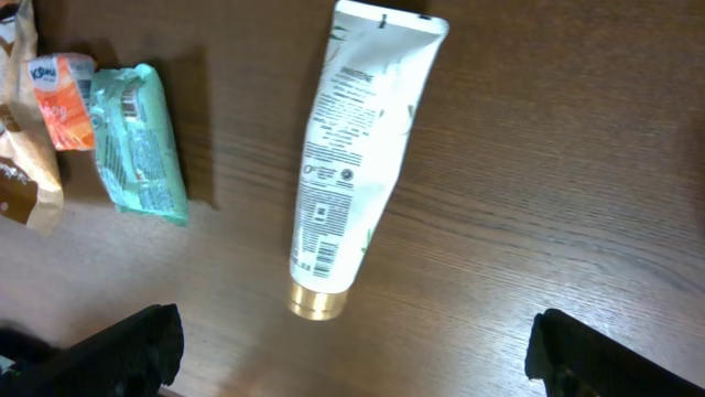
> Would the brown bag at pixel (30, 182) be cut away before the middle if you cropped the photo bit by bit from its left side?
yes
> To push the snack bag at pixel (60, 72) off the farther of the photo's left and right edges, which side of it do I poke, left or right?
left
